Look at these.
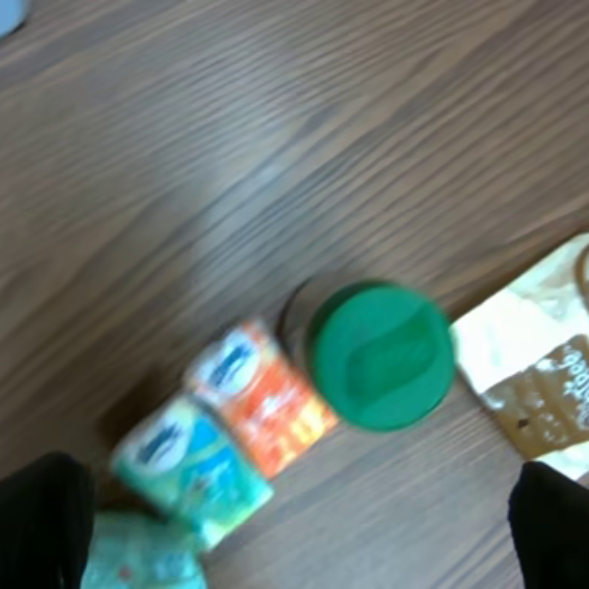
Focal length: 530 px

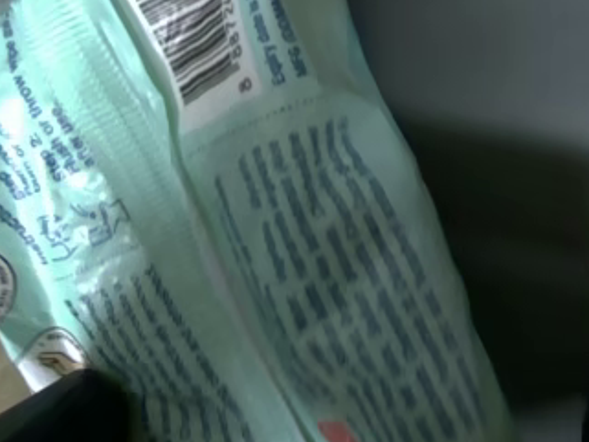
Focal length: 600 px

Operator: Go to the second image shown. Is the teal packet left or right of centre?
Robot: left
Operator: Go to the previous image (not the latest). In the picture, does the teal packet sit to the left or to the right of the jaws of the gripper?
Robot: left
